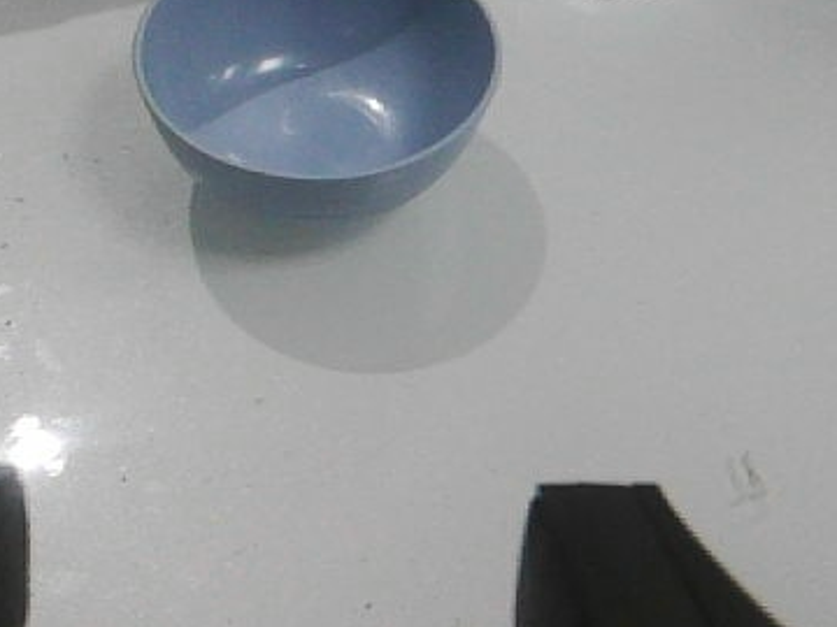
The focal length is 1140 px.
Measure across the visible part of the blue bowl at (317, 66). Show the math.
Real size ≈ 13.0 cm
Edges: (138, 74), (496, 74)
Apparent size = 496 - 138 = 358 px
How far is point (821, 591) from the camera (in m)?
0.348
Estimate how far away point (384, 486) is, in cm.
37.2
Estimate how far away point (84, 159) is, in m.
0.464
